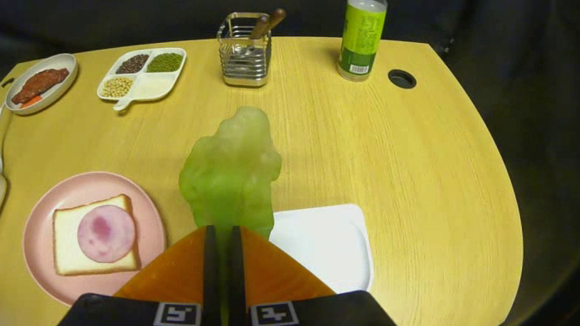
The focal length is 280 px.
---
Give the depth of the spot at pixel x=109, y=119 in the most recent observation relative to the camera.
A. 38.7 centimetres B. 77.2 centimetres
A
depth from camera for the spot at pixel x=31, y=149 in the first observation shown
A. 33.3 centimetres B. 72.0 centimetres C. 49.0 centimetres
A
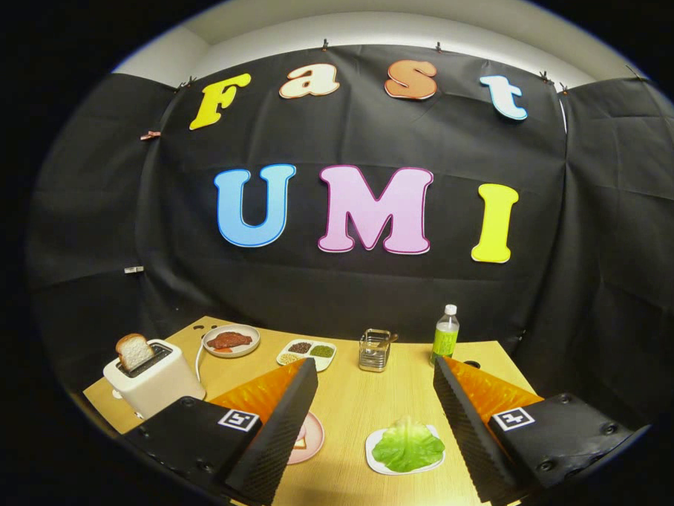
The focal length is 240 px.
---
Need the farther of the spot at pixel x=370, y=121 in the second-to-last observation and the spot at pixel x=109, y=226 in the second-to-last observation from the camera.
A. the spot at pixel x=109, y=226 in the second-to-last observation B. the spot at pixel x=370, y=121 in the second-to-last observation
B
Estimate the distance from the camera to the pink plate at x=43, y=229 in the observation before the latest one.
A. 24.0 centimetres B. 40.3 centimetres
A
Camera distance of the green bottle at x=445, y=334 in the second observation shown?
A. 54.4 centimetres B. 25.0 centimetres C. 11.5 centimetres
A
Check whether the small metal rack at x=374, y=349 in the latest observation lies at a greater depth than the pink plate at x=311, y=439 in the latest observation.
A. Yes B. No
A
